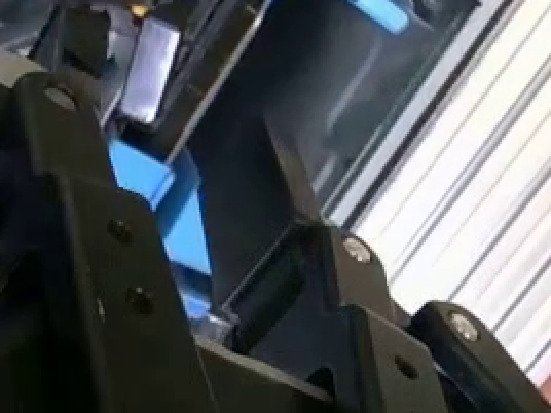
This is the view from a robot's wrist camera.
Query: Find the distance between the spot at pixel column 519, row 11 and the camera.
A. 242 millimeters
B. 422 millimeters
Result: B. 422 millimeters
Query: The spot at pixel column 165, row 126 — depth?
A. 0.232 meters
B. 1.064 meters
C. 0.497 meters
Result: A. 0.232 meters
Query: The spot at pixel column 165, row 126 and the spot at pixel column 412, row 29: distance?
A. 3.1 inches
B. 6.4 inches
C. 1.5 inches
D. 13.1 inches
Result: A. 3.1 inches
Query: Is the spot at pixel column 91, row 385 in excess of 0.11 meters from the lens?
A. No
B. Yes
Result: A. No
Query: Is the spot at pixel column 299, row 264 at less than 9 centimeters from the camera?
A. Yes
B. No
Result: B. No
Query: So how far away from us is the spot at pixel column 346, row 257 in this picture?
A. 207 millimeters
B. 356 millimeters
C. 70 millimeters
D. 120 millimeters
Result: D. 120 millimeters
